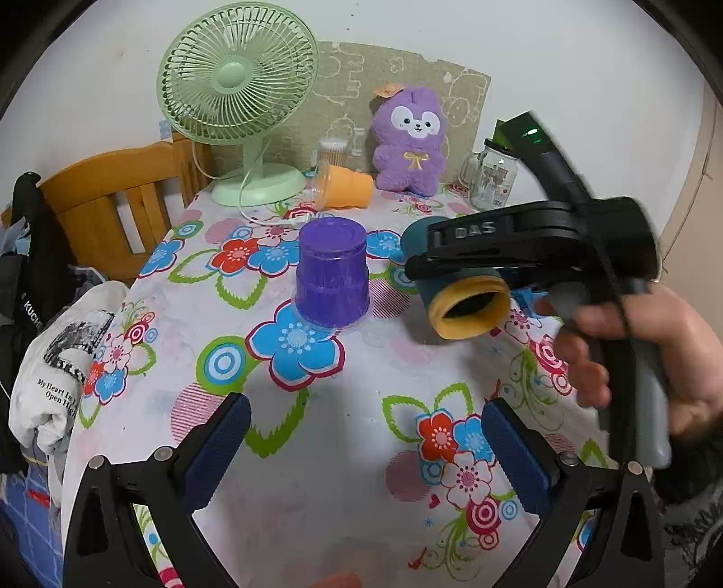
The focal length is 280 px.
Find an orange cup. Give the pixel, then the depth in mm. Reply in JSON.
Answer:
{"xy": [345, 186], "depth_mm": 358}

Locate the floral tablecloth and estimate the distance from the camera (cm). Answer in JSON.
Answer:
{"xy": [316, 452], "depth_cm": 17.0}

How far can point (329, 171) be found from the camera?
1.123 ft

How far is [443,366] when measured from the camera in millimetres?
229

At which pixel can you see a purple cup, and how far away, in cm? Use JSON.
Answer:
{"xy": [332, 274], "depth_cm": 20.2}

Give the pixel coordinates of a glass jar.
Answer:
(492, 173)

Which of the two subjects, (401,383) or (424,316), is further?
(424,316)

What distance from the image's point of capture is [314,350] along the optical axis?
22.6cm

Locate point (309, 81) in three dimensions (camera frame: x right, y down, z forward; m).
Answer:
(-0.072, -0.303, 0.260)

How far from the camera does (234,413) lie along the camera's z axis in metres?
0.093

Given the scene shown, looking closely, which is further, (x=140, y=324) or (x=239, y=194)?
(x=239, y=194)

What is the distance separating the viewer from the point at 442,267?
161 mm

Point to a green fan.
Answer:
(239, 90)

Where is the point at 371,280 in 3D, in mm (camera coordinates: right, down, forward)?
(7, -37, 292)

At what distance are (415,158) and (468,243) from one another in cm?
38.1

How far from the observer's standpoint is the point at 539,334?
0.268 metres

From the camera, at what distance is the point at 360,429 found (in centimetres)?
18.5

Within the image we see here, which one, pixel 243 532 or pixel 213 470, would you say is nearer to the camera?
pixel 213 470

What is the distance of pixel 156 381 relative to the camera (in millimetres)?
182

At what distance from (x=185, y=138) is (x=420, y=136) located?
0.441 meters

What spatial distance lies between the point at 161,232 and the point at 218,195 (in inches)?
10.65

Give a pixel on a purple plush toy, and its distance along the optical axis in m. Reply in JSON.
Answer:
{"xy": [409, 139], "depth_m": 0.403}

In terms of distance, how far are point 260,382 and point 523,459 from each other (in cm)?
18.4
